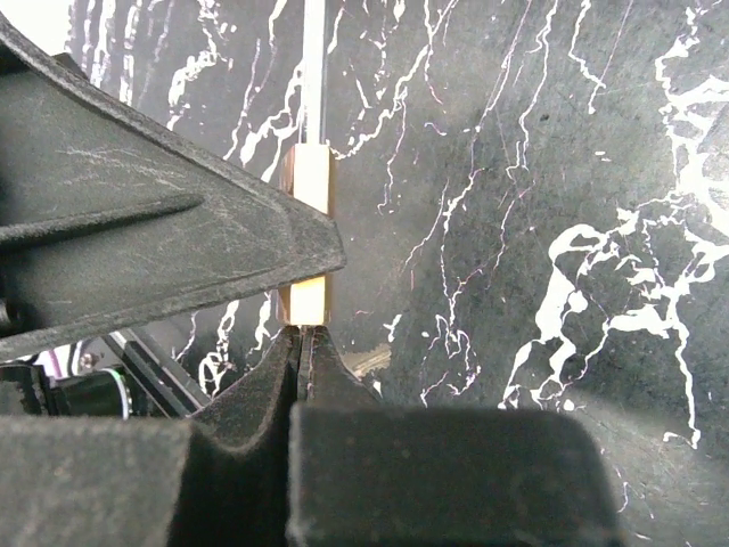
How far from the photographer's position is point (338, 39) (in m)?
0.280

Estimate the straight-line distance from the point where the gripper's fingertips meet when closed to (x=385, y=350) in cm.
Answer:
12.3

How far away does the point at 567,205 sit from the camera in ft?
0.686

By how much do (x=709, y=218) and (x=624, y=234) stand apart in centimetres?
2.6

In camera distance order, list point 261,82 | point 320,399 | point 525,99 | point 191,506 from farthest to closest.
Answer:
point 261,82
point 525,99
point 320,399
point 191,506

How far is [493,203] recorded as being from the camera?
228 mm

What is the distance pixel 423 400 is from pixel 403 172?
0.117 m

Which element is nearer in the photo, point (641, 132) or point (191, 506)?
point (191, 506)

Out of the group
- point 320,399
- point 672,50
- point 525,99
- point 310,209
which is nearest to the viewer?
point 320,399

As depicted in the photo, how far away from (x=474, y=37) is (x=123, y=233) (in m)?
0.191

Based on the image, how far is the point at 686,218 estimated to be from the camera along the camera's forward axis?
18.5 cm

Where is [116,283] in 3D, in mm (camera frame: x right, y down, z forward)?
(-54, 2, 105)

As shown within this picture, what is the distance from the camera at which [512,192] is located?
0.731ft

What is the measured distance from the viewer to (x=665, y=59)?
18.7 centimetres

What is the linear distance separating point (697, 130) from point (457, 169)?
93mm

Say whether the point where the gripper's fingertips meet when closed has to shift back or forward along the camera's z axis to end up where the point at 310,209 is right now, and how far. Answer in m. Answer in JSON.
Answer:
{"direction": "back", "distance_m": 0.032}

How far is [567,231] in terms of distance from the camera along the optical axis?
0.209 meters

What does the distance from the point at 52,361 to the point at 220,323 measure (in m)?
0.230

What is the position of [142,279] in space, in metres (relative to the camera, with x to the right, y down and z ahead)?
(-0.049, 0.001, 0.106)

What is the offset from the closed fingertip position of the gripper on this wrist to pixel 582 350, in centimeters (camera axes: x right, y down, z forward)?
(10.7, 1.2, 5.9)

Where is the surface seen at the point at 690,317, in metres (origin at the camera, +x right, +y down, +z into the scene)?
(0.117, 0.016, 0.185)

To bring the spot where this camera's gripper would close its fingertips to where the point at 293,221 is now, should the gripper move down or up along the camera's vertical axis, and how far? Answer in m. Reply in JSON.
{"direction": "up", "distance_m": 0.031}

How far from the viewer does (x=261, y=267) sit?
112 mm

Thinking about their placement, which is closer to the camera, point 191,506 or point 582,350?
point 191,506

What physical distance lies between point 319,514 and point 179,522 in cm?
1.1

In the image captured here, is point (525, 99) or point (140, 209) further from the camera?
point (525, 99)

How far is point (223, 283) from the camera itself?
0.109 m
